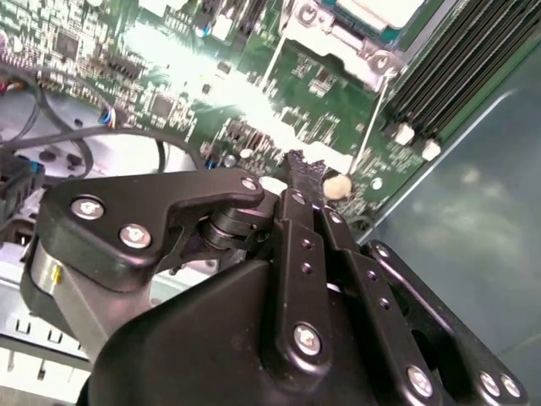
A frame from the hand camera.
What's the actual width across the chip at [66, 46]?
1.2 centimeters

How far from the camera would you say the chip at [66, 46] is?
18.5 centimeters

